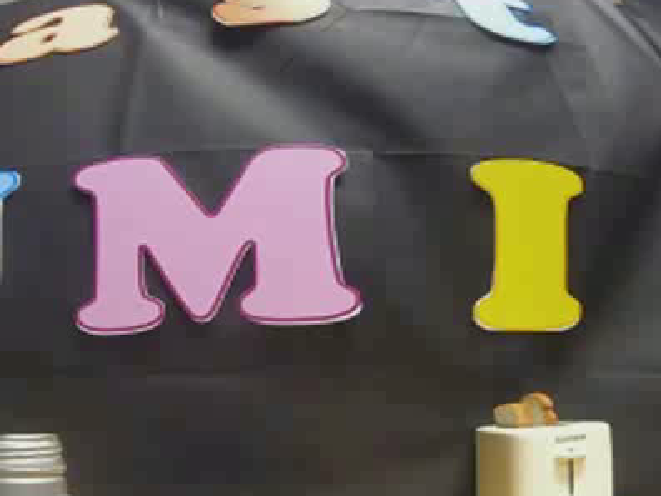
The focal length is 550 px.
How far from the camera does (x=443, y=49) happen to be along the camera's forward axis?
0.81 m

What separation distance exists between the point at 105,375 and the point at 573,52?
3.063 ft

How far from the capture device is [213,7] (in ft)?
2.72

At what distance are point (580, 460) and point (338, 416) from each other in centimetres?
29.8

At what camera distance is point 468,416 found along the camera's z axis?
0.65m

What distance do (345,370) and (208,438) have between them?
0.20m

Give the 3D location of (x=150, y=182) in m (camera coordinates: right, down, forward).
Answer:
(-0.232, -0.111, 0.711)

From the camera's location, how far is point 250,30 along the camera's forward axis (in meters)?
0.81

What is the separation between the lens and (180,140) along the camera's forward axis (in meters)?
0.74

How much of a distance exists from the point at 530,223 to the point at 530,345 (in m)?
0.19

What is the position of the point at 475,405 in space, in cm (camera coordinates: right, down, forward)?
(18.9, 21.4, 65.5)

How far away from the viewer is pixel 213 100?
2.487ft

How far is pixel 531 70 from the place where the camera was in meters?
0.81

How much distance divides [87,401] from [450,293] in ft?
1.61

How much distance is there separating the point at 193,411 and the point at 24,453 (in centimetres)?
50.0

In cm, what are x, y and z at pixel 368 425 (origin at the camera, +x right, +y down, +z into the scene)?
(5.1, 24.3, 64.1)

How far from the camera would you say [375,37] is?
0.81 m

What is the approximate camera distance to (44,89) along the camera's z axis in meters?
0.77
